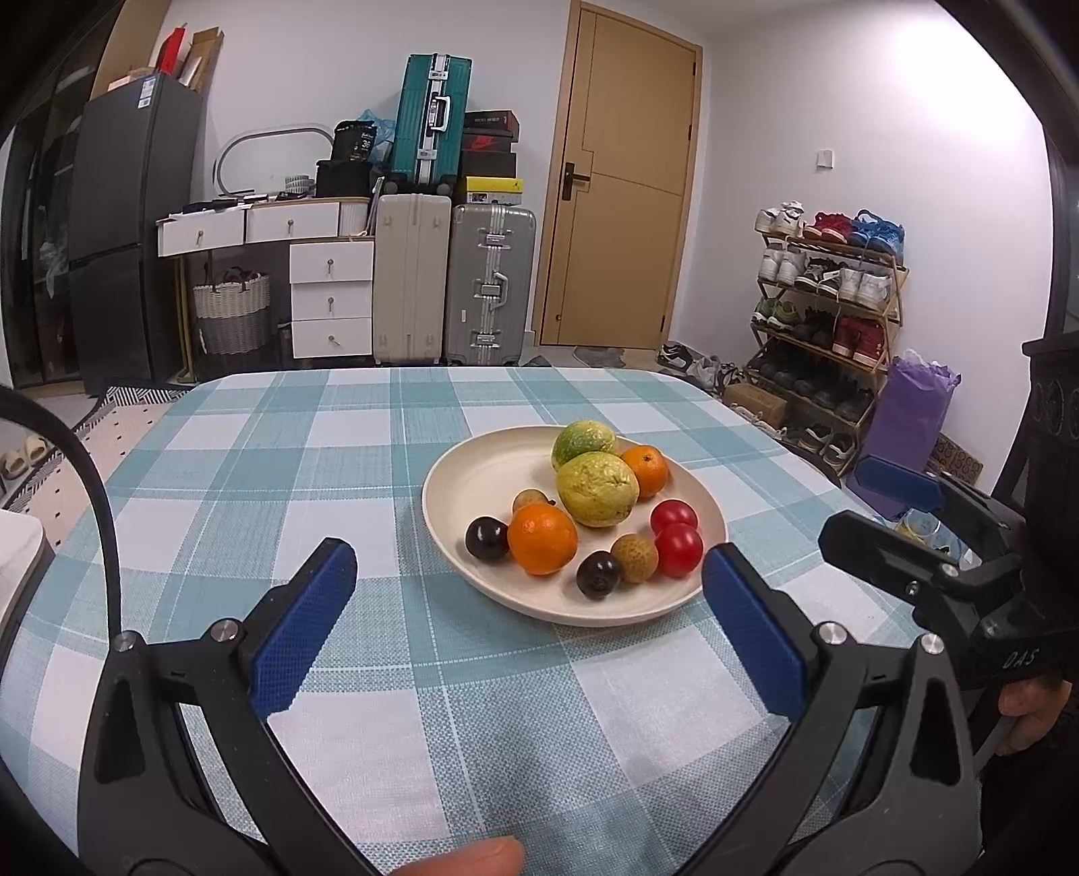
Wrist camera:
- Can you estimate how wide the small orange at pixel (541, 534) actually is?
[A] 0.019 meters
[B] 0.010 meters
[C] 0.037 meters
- [C] 0.037 meters
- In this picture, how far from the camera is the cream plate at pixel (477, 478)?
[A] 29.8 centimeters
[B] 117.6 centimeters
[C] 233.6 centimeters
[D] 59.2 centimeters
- [A] 29.8 centimeters
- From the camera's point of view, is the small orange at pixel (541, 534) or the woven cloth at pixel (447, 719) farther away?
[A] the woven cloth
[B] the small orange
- [B] the small orange
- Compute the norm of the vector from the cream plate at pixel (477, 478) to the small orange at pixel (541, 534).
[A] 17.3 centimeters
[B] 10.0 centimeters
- [B] 10.0 centimeters
